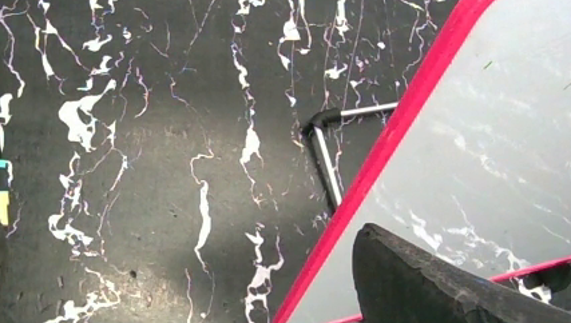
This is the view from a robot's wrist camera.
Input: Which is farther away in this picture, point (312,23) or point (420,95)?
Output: point (312,23)
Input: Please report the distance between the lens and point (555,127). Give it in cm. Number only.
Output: 26.8
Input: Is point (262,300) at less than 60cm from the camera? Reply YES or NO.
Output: YES
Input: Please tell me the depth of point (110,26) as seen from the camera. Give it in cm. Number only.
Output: 41.8
